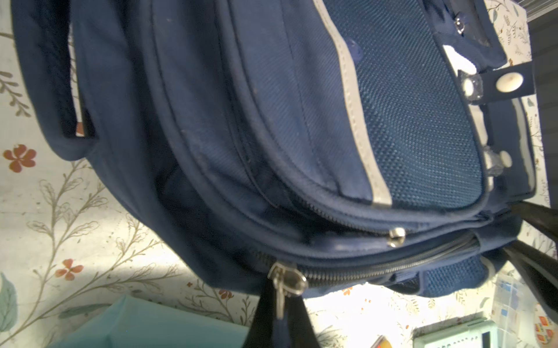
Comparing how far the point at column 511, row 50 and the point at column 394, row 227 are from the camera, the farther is the point at column 511, row 50.
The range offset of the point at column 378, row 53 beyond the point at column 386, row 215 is 35mm.
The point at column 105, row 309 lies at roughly 145mm from the camera.
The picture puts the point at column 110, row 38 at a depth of 71mm.
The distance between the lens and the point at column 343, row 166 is 72mm.
